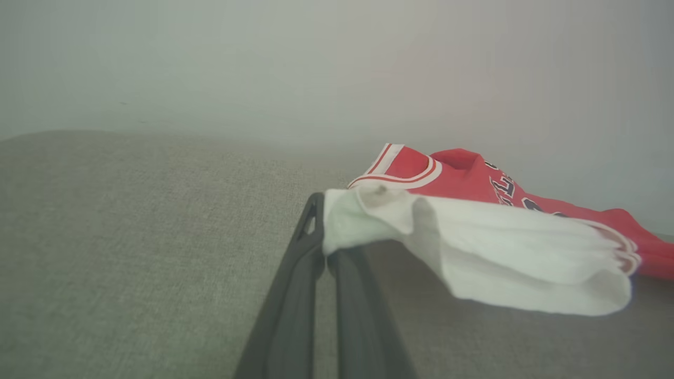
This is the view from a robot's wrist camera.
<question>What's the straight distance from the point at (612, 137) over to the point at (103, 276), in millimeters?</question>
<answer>About 611mm</answer>
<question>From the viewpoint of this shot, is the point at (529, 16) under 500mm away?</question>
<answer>Yes</answer>
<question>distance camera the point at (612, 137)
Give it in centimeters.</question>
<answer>About 37.0cm</answer>
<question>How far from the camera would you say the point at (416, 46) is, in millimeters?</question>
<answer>About 325mm</answer>
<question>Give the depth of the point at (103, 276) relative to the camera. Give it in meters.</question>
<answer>About 0.153m</answer>
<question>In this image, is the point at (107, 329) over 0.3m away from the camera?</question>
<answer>No</answer>
